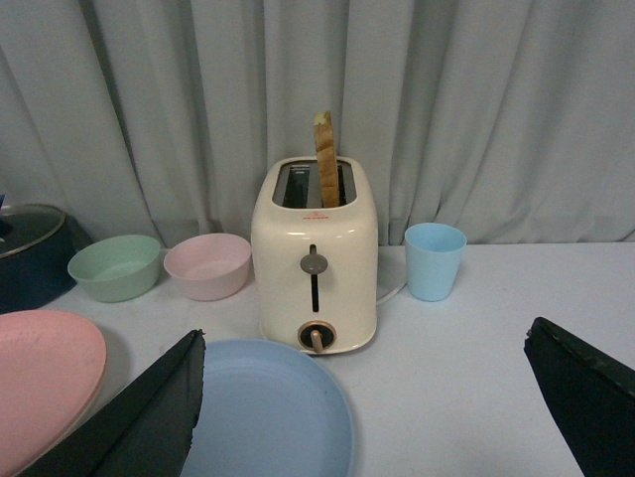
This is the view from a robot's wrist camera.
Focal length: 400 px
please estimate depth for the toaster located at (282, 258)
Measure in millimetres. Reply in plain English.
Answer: Close to 372 millimetres.
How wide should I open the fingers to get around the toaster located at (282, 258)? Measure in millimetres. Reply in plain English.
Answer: About 122 millimetres.
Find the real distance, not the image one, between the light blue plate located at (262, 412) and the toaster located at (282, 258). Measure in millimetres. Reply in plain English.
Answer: Roughly 148 millimetres in a straight line.
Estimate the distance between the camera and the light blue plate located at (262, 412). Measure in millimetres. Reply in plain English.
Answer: 375 millimetres or so.
